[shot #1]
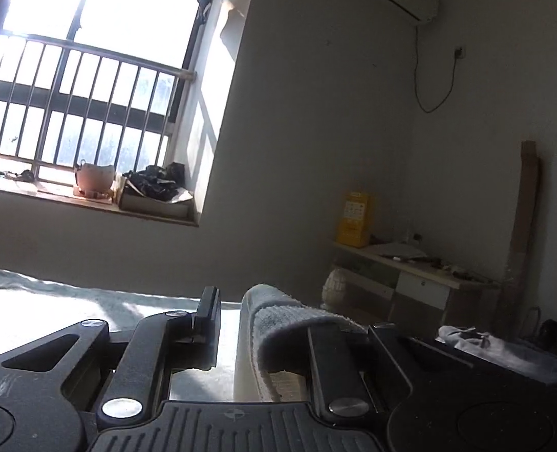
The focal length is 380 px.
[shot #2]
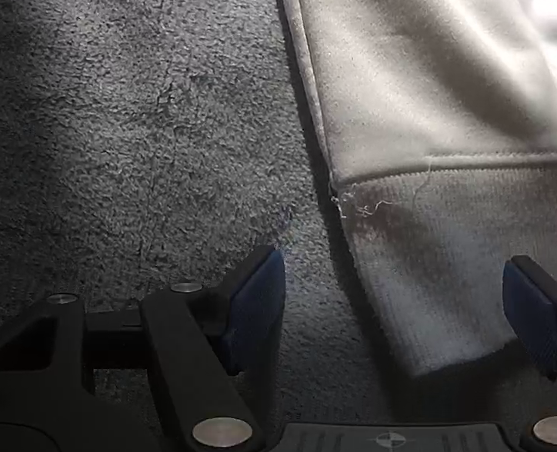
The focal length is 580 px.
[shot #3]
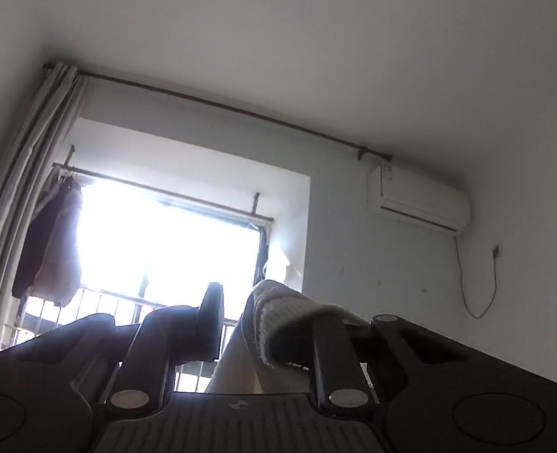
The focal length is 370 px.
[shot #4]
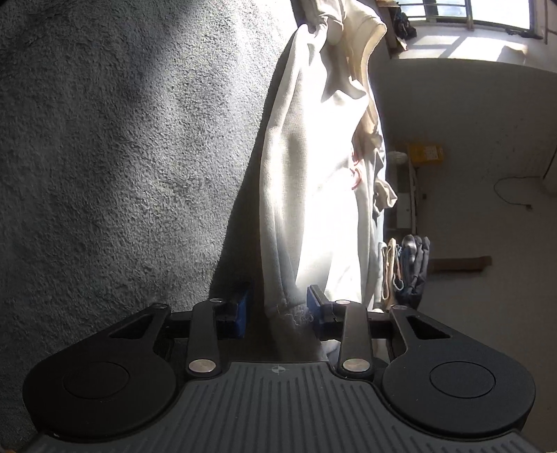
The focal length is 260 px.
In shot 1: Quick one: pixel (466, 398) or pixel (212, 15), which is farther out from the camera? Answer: pixel (212, 15)
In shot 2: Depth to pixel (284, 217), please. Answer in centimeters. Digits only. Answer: 17
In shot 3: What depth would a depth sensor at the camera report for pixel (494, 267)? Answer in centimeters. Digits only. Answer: 205
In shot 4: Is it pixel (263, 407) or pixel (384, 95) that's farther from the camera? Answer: pixel (384, 95)
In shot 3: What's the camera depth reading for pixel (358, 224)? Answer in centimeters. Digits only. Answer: 218
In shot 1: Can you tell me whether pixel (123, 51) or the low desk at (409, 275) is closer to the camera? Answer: low desk at (409, 275)
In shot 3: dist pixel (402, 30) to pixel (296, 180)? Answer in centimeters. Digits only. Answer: 111
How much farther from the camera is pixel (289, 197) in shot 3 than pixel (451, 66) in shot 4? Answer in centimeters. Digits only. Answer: 124
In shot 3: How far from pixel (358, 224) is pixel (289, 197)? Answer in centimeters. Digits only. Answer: 50
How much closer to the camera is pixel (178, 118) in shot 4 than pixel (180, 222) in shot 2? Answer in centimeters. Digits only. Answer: 5
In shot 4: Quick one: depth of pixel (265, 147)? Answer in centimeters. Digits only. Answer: 16
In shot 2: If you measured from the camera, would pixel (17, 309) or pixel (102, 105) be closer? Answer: pixel (17, 309)
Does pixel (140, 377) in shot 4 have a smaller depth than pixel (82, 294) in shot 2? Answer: Yes
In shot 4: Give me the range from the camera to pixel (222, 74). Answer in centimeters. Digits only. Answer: 13
